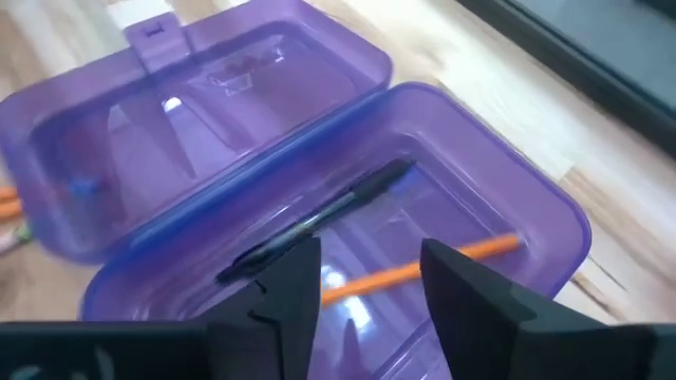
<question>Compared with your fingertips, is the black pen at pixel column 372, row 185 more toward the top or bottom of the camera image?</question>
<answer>Top</answer>
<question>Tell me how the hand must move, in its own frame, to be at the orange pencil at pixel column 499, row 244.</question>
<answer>Right by 8.2 cm, down by 4.3 cm, forward by 8.1 cm</answer>
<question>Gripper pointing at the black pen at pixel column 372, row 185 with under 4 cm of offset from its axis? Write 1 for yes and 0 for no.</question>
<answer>1</answer>
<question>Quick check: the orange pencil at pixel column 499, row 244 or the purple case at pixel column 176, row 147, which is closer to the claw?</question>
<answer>The orange pencil</answer>
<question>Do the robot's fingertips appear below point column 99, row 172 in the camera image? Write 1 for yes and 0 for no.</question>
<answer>1</answer>
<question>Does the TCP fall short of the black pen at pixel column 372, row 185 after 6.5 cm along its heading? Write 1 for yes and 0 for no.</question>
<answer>1</answer>
